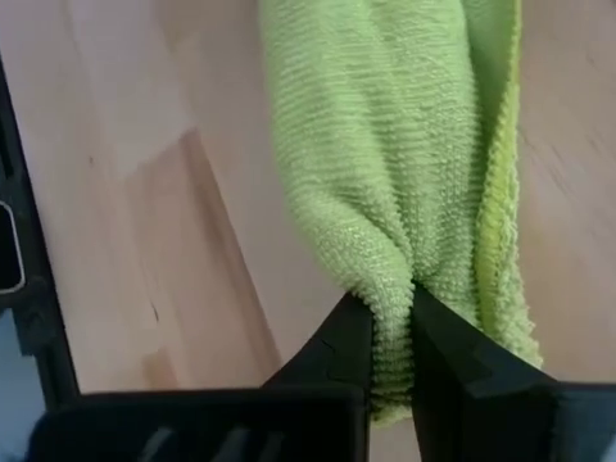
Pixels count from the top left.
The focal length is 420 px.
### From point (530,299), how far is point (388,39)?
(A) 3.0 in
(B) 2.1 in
A

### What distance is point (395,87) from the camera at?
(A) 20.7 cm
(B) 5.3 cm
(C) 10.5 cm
C

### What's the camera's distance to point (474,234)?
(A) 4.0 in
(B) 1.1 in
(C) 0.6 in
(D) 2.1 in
A

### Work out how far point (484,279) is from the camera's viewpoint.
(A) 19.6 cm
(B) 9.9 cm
B

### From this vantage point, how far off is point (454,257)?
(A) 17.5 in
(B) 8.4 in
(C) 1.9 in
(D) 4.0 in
D

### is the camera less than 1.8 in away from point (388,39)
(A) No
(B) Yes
A

